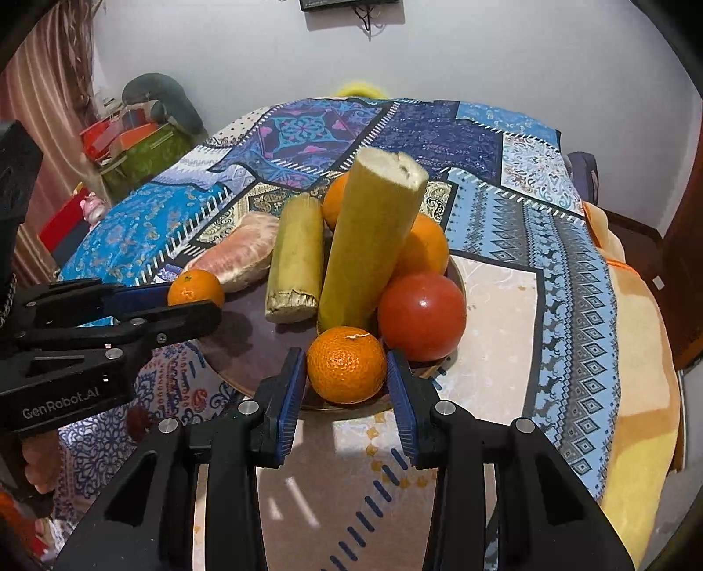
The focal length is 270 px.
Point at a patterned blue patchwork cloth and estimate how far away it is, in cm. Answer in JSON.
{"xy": [549, 245], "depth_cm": 20.1}
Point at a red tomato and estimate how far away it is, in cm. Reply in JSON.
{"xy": [422, 313], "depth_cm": 12.4}
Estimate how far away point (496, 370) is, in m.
0.146
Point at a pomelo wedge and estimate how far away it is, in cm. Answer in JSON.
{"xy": [237, 258], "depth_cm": 18.8}
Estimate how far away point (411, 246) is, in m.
0.155
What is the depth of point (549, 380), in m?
0.131
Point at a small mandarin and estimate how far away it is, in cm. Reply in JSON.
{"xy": [346, 365], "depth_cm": 11.0}
